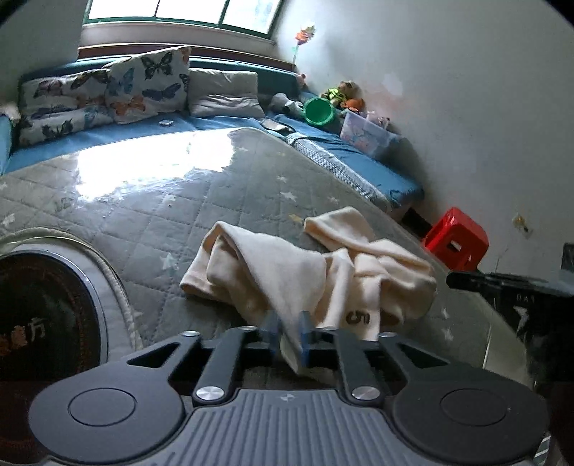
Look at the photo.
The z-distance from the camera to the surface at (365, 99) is 73 inches.
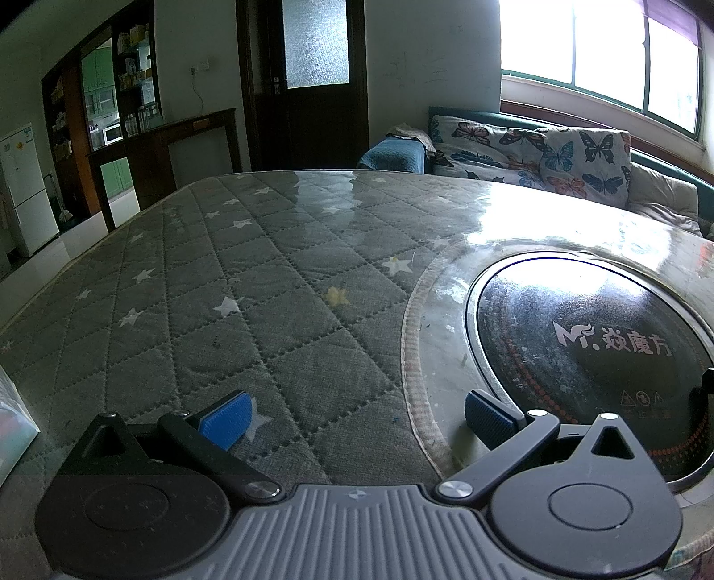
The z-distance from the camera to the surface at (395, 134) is 59 inches.
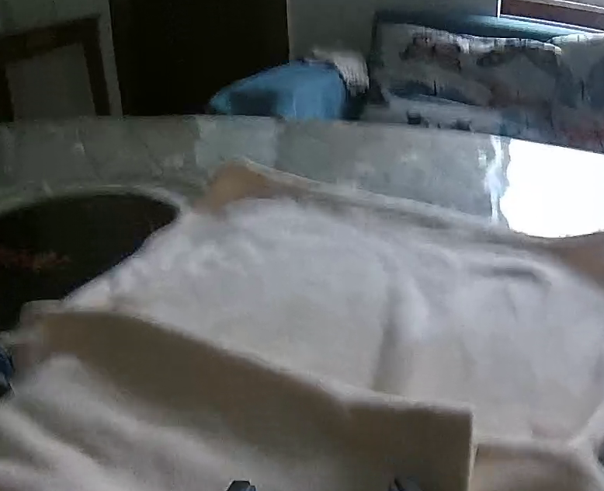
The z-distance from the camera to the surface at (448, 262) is 13 inches.
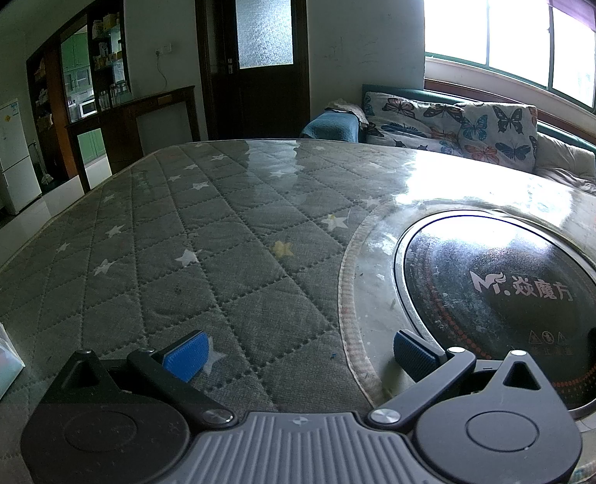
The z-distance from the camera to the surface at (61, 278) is 8 inches.
